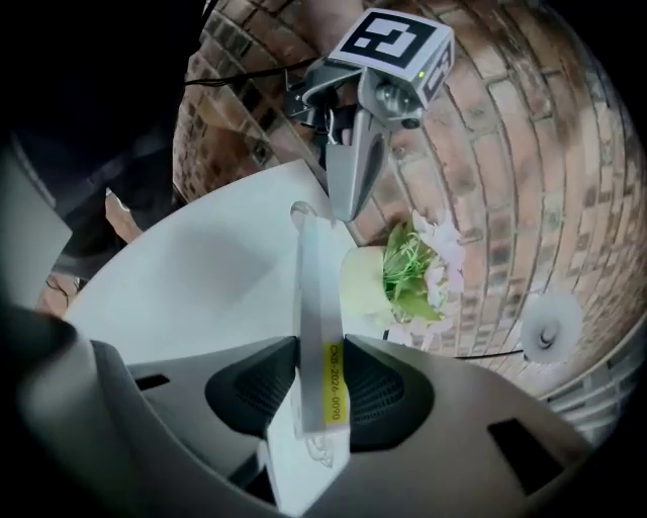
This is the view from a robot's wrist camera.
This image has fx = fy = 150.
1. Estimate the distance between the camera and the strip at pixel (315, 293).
Its depth is about 11.3 cm.
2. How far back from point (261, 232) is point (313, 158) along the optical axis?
About 8.2 cm further away.
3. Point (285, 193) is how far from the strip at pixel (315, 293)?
~16.3 cm
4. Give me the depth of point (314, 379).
8.4 cm or so.
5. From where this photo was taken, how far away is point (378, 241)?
Its depth is about 31.2 cm.
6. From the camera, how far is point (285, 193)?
Somewhere near 21.1 cm.
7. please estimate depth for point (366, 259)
It's 25.0 cm away.
